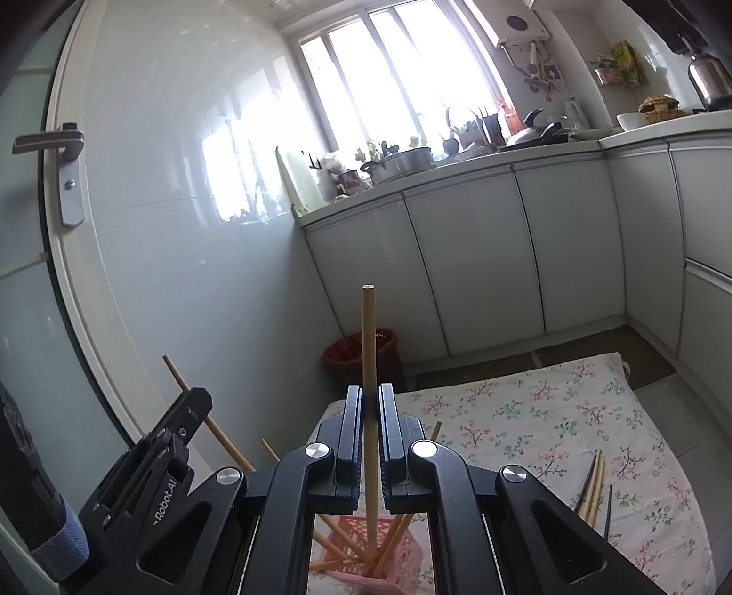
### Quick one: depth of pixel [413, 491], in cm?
6.3 cm

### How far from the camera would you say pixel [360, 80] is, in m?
1.417 m

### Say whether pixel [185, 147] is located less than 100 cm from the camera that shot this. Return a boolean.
True

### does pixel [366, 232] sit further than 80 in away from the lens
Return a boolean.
False

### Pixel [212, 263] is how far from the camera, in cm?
62.4 cm

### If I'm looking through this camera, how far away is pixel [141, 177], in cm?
44.5 cm

